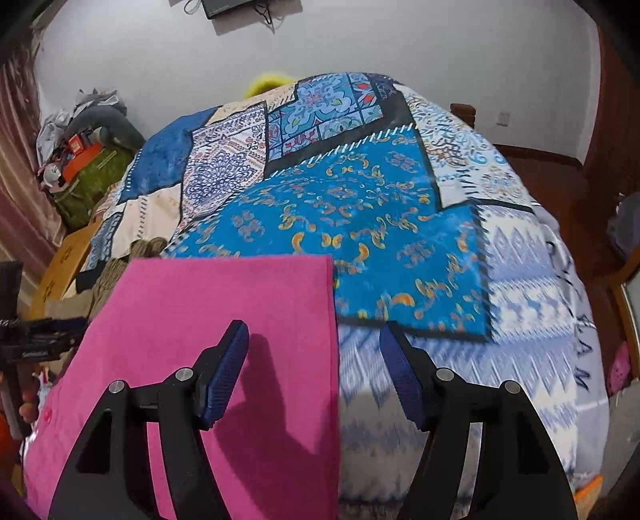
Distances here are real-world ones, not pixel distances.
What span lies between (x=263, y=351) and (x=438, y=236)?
158 mm

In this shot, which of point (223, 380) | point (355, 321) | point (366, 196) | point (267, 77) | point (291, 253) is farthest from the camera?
point (267, 77)

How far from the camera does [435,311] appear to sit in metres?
0.150

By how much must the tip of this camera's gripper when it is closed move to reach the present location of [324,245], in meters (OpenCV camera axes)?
(0.006, -0.049, 0.036)

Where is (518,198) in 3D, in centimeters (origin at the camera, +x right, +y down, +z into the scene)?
(19.5, -6.4, 16.8)

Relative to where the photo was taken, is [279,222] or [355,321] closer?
[355,321]

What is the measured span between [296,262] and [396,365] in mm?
85

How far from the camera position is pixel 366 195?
0.715 feet

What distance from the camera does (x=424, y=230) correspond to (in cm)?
19.1

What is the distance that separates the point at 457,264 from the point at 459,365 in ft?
0.257

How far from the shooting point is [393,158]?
0.818 ft

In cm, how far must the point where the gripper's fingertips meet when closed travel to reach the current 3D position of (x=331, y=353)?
1.4

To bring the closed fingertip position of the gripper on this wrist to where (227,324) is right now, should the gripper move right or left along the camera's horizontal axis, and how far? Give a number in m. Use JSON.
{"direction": "left", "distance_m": 0.051}

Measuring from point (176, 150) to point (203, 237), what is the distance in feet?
1.262

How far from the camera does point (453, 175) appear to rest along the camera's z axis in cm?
20.8

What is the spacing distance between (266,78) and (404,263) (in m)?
1.216

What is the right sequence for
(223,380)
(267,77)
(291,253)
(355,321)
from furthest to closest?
(267,77) > (291,253) > (355,321) > (223,380)

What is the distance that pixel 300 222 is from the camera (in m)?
0.178

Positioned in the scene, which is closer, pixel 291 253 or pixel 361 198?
pixel 291 253

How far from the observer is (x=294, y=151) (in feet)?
1.121

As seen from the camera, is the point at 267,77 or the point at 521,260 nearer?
the point at 521,260

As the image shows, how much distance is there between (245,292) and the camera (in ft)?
0.470

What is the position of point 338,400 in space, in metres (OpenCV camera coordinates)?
(0.013, 0.072, 0.117)

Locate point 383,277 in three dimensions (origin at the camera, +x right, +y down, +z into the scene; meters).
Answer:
(0.046, 0.008, 0.157)

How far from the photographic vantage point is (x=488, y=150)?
0.646ft

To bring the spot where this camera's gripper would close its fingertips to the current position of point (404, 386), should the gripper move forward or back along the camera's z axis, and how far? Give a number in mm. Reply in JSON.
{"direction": "back", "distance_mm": 50}

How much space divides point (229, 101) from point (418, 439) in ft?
4.620
